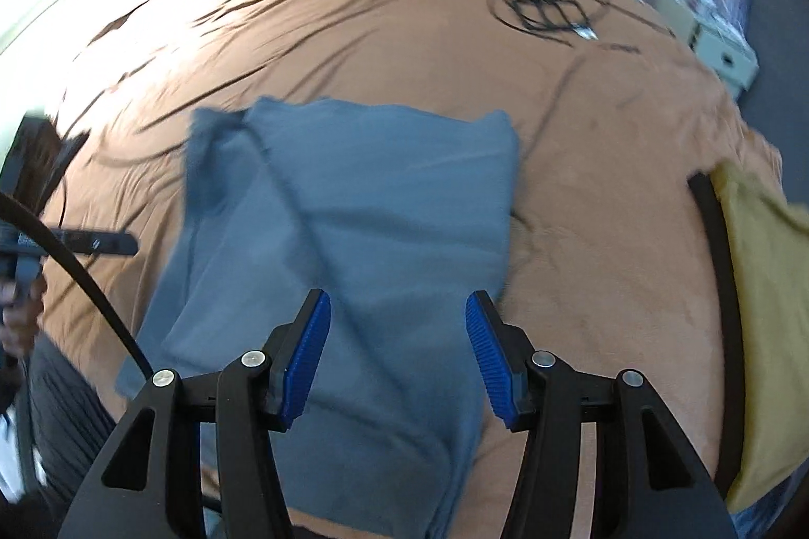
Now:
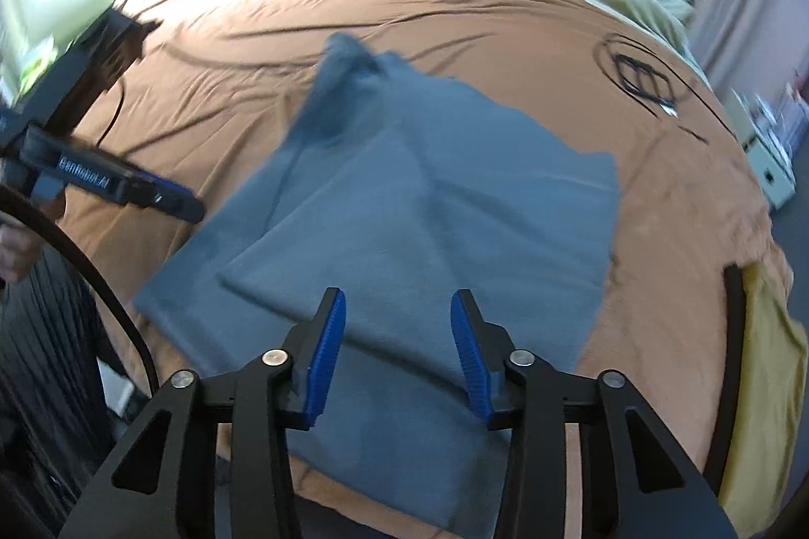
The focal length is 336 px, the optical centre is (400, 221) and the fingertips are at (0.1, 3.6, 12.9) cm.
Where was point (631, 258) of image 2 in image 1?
[555, 215]
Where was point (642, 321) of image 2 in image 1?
[583, 281]
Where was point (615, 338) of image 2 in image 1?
[548, 312]
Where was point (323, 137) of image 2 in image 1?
[211, 206]
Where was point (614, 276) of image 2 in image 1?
[532, 244]
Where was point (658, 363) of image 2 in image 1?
[617, 323]
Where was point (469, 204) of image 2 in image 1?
[341, 225]
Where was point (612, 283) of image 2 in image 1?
[530, 252]
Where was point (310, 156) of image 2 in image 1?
[205, 228]
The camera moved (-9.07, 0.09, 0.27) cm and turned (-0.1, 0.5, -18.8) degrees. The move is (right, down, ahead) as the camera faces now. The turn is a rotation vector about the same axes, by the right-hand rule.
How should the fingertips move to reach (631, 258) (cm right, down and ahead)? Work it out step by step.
Match in image 1: (555, 215)
Lens distortion: too large to triangulate
Depth ≈ 25.3 cm
Right of the camera ≈ 21.3 cm
Down from the camera ≈ 3.4 cm
From the fingertips = (right, down, depth) - fingertips = (21.3, 3.4, 25.3) - (0.1, 3.6, 12.9) = (21.2, -0.2, 12.4) cm
Between the fingers? no
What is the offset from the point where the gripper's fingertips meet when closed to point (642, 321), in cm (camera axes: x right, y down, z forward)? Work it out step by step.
Match in image 1: (583, 281)
Lens distortion: too large to triangulate
Depth ≈ 22.2 cm
Right of the camera ≈ 20.8 cm
Down from the camera ≈ 8.5 cm
From the fingertips = (right, down, depth) - fingertips = (20.8, 8.5, 22.2) - (0.1, 3.6, 12.9) = (20.7, 4.9, 9.3) cm
Between the fingers? no
